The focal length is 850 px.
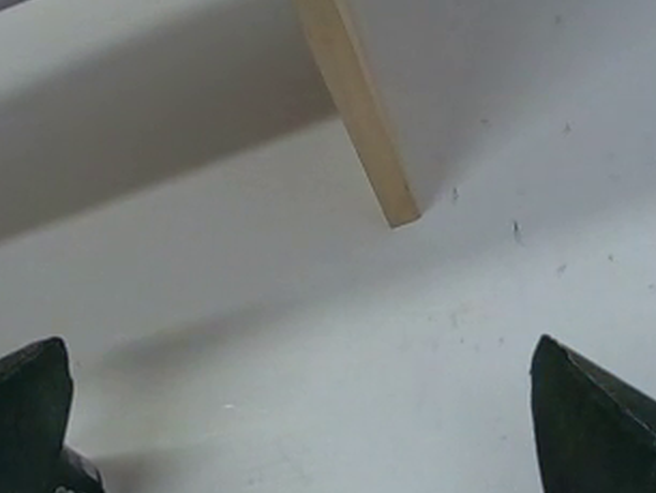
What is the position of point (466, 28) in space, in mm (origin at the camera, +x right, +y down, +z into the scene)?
(75, -118, 459)

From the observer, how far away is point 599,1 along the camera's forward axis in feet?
1.446

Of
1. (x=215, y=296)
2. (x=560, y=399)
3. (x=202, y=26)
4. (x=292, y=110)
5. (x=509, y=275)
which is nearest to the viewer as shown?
(x=560, y=399)

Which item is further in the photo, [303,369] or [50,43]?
[50,43]

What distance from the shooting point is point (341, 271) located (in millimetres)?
396

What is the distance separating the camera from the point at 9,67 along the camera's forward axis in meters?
0.580

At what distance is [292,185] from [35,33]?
27.4 centimetres

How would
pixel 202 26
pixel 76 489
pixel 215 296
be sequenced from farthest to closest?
pixel 202 26 → pixel 215 296 → pixel 76 489

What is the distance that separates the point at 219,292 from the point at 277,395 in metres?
0.067

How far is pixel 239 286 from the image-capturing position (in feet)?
1.348

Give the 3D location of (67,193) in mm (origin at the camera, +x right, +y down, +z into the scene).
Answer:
(-151, -30, 488)

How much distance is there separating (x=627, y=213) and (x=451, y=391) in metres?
0.110

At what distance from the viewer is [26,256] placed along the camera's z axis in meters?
0.471

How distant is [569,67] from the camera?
42.2 centimetres

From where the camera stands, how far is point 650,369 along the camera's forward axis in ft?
1.063

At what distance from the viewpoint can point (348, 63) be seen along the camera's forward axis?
1.041 ft

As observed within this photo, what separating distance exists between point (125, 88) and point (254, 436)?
261 millimetres

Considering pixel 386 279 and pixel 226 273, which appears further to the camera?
pixel 226 273

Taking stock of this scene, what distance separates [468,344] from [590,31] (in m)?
0.185

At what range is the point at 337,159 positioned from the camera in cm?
43.7

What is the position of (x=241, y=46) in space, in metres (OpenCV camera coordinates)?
(-0.053, -0.121, 0.512)

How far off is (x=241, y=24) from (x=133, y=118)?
89mm
